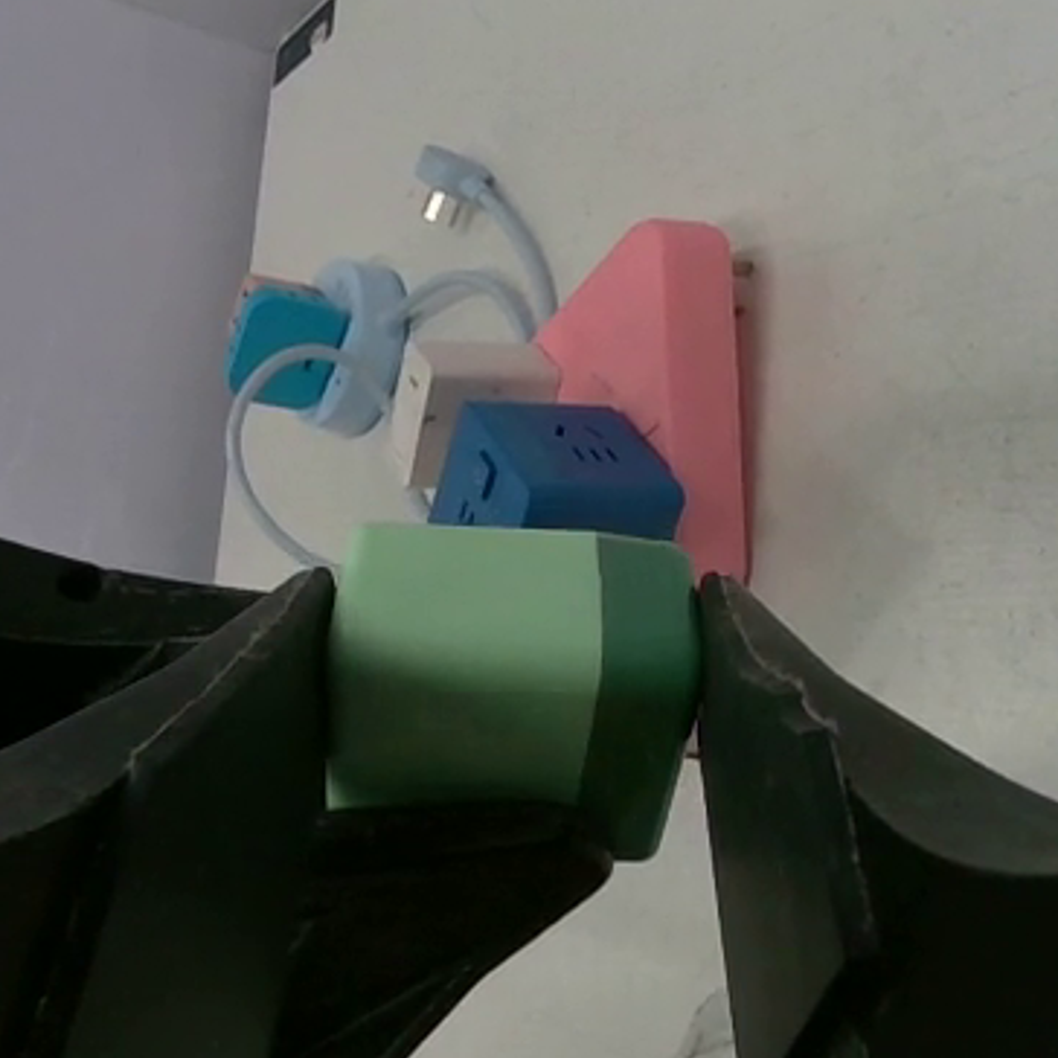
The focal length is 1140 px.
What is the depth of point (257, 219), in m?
0.89
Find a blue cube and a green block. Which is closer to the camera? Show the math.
Blue cube: at (524, 466), depth ≈ 35.1 cm
Green block: at (504, 664), depth ≈ 13.3 cm
Comparison: 13.3 < 35.1
Closer to the camera: green block
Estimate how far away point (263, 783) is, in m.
0.11
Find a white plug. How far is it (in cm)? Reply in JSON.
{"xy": [440, 373], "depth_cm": 42.4}
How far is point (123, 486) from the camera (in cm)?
86.2
